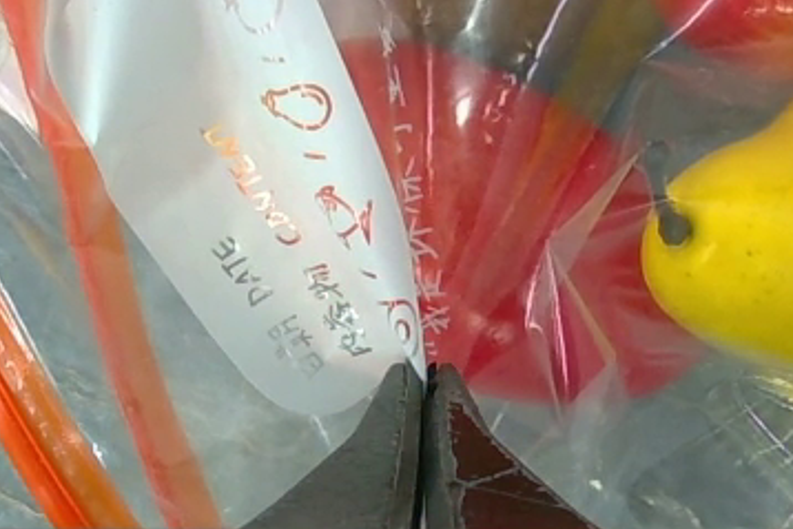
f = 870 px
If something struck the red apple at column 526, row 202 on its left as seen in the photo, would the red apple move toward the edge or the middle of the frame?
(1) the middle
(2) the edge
(2)

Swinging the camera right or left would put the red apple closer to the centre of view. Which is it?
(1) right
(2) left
(1)

